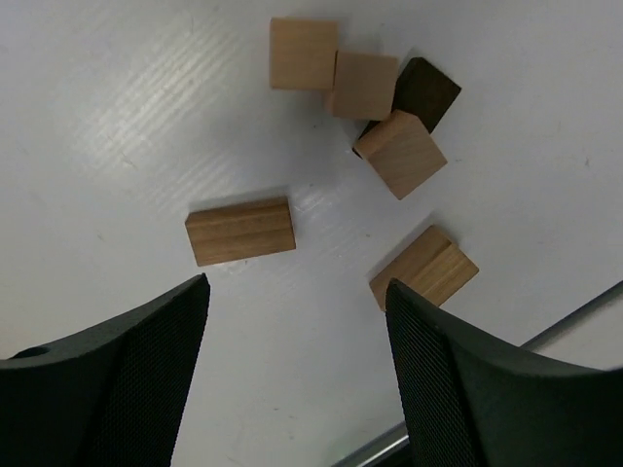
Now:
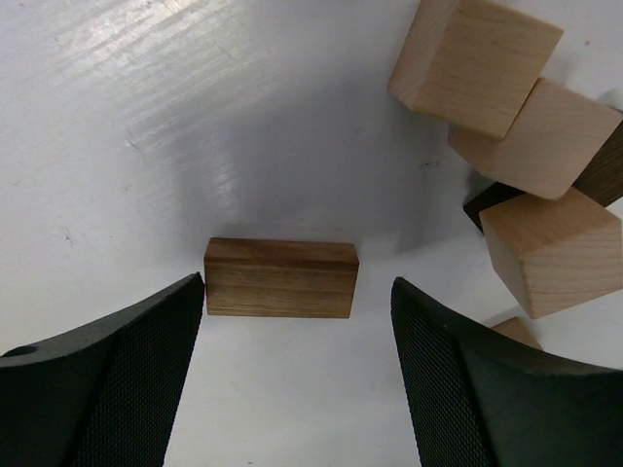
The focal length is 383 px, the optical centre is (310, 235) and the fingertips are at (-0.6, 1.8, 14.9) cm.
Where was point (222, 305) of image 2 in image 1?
[206, 257]
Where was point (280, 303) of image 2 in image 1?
[245, 245]
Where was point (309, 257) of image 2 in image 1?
[253, 206]
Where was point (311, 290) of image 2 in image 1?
[262, 231]
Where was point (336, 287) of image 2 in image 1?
[278, 225]
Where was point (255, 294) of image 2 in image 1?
[225, 242]
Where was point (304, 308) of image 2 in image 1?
[262, 247]
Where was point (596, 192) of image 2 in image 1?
[425, 112]
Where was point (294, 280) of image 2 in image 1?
[249, 225]
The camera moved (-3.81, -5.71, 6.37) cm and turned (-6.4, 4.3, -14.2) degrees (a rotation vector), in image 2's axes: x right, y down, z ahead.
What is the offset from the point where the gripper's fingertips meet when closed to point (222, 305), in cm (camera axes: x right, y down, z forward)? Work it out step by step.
In image 1: (206, 257)
Lens distortion: small
With the camera's turn undone = (206, 257) rotated by (6.4, -4.3, 14.2) degrees = (177, 184)
Parallax in y = 184 - 305 = -121 px
Pixels from centre = 184 - 235 = -51 px
Depth = (focal length × move down - pixels from centre × move ahead) / parallax = (383 × (-5.71) - (-51) × 6.37) / (-121) = (-2186.93 - (-324.87)) / (-121) = -1862.06 / (-121) = 15.4 cm
Right of the camera = (x - centre x) × depth / focal length = (222 - 310) × 15.4 / 383 = -3.5 cm
Down from the camera = (y - centre y) × depth / focal length = (305 - 235) × 15.4 / 383 = 2.8 cm
Offset = (right, down, depth) - fingertips = (-3.5, 2.8, 15.4) - (-0.6, 1.8, 14.9) = (-2.9, 1.0, 0.5) cm
If I closed now, would that point be between the fingertips? maybe
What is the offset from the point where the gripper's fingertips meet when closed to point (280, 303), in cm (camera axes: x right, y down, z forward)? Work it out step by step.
In image 1: (245, 245)
Lens distortion: small
With the camera's turn undone = (245, 245) rotated by (6.4, -4.3, 14.2) degrees = (220, 182)
Parallax in y = 182 - 303 = -121 px
Pixels from centre = 182 - 235 = -53 px
Depth = (focal length × move down - pixels from centre × move ahead) / parallax = (383 × (-5.71) - (-53) × 6.37) / (-121) = (-2186.93 - (-337.61)) / (-121) = -1849.32 / (-121) = 15.3 cm
Right of the camera = (x - centre x) × depth / focal length = (280 - 310) × 15.3 / 383 = -1.2 cm
Down from the camera = (y - centre y) × depth / focal length = (303 - 235) × 15.3 / 383 = 2.7 cm
Offset = (right, down, depth) - fingertips = (-1.2, 2.7, 15.3) - (-0.6, 1.8, 14.9) = (-0.6, 0.9, 0.4) cm
If I closed now, would that point be between the fingertips? yes
